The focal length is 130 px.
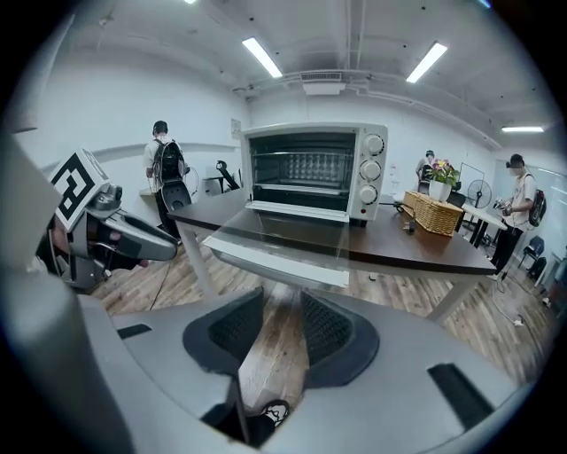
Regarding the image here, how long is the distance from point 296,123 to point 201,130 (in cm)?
306.9

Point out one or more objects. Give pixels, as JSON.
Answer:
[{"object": "wire rack", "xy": [310, 168]}, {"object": "woven wicker basket", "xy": [438, 214]}]

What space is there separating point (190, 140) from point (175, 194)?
1652 millimetres

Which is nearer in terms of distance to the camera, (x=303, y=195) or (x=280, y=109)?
(x=303, y=195)

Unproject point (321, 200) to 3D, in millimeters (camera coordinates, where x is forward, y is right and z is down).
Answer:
(401, 115, -72)

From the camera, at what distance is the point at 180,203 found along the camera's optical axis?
129.1 cm

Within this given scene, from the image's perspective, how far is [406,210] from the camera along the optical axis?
484 millimetres

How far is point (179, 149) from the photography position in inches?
43.06

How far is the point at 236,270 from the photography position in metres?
1.17

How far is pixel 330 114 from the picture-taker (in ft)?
9.14

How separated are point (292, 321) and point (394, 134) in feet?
14.05

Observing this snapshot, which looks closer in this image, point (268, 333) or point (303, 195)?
point (303, 195)

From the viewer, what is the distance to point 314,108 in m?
2.85

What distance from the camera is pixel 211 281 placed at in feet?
2.18

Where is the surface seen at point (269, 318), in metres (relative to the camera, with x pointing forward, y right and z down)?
(0.772, -0.093, 0.623)

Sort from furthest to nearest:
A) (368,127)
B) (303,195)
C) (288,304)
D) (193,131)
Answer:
(193,131), (288,304), (303,195), (368,127)

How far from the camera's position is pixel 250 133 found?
356 millimetres

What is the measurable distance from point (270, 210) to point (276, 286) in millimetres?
829
